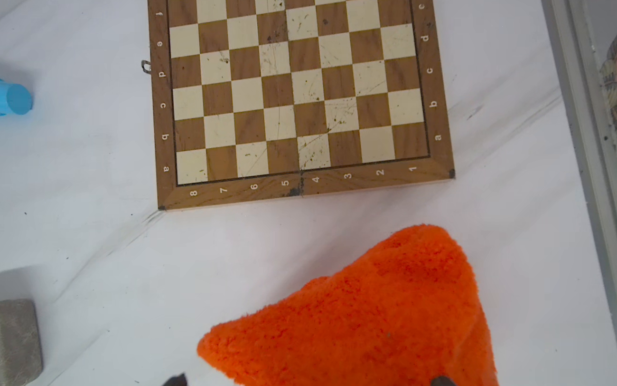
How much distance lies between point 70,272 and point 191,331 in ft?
0.39

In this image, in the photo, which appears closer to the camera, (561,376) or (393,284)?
(393,284)

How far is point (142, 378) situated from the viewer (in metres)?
0.26

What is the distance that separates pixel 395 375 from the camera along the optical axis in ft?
0.33

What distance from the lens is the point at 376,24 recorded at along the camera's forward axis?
0.27 m

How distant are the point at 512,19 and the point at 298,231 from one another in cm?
24.3

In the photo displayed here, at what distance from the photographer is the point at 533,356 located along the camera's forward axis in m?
0.24

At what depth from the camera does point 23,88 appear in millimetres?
284

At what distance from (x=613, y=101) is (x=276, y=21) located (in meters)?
0.32

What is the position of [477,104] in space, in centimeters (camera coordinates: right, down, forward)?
(14.0, -6.7, 27.0)

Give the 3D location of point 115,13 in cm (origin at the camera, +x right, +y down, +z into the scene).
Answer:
(-17.7, -15.2, 30.2)

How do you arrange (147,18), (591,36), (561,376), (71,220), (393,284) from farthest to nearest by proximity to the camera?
1. (591,36)
2. (147,18)
3. (71,220)
4. (561,376)
5. (393,284)

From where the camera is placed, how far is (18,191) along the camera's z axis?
0.28 metres

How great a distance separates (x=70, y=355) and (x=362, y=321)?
10.97 inches

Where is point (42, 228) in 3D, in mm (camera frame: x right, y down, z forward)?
(-236, 30, 278)

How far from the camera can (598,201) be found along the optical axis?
0.28m

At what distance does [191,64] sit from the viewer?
0.904 ft

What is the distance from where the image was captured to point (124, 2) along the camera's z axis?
11.93 inches

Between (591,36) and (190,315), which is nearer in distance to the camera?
(190,315)

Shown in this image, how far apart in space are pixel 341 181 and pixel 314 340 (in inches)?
6.18

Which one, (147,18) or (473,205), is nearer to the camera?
(473,205)

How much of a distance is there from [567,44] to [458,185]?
167mm

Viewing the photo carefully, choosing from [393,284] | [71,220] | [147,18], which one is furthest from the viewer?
[147,18]
